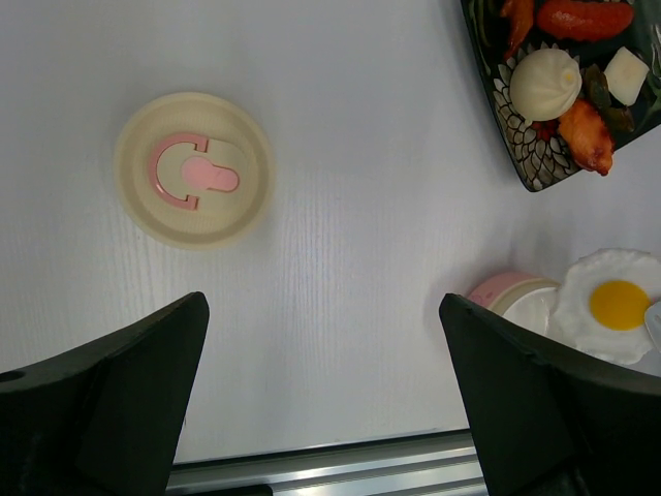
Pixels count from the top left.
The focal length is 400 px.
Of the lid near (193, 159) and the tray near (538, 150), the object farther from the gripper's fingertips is the tray.
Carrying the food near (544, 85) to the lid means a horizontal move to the left in the frame.
